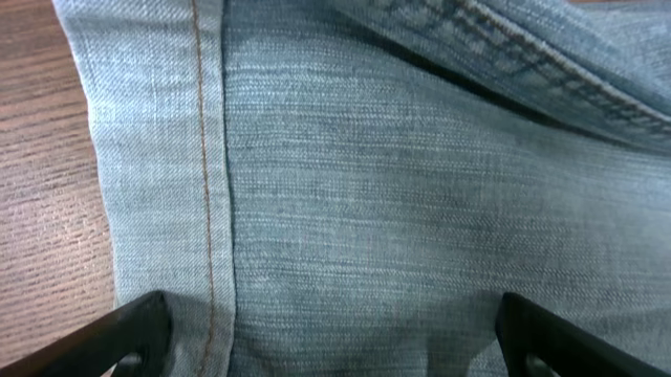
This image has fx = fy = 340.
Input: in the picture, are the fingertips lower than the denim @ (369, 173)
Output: Yes
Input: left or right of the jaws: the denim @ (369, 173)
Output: Right
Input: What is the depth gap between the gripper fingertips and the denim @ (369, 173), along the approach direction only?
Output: Roughly 30 mm
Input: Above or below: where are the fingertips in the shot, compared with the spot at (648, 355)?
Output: Above
